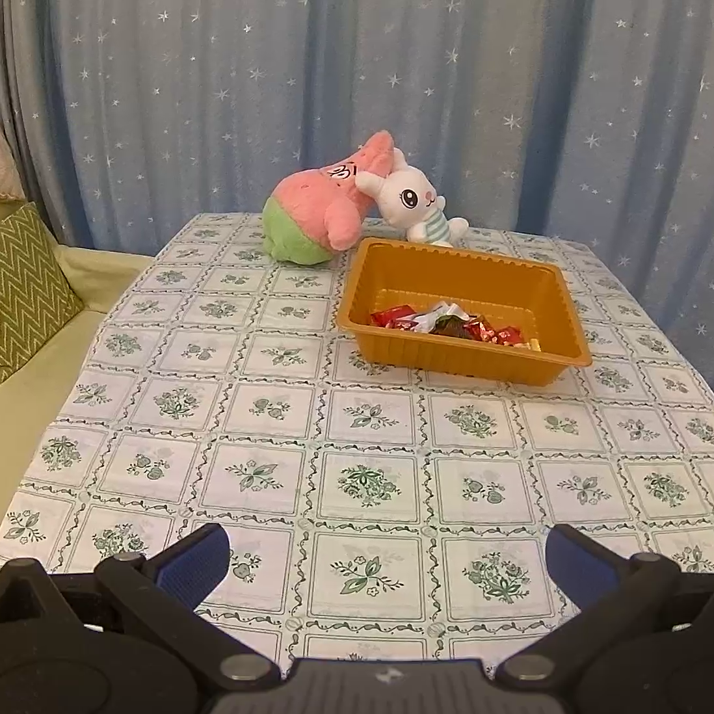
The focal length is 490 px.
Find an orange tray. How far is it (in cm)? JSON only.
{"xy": [507, 290], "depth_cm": 62.6}
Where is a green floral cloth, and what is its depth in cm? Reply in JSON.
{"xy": [388, 508], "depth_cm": 39.5}
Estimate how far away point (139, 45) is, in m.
0.792
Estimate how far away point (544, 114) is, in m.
0.787
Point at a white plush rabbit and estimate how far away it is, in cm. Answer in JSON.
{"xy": [406, 199], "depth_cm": 65.2}
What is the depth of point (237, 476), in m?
0.401
